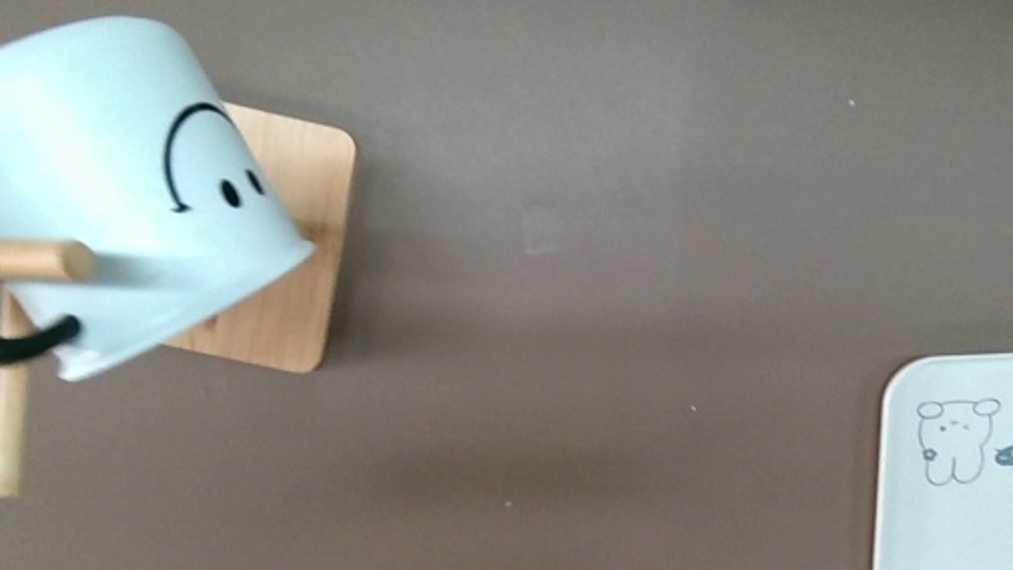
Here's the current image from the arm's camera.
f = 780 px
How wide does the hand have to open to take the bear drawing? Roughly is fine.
roughly 46 mm
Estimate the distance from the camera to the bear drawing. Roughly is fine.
The bear drawing sits about 541 mm away.
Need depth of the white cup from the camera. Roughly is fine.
Its depth is about 205 mm.
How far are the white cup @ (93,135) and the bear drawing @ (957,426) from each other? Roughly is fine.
My estimate is 540 mm.
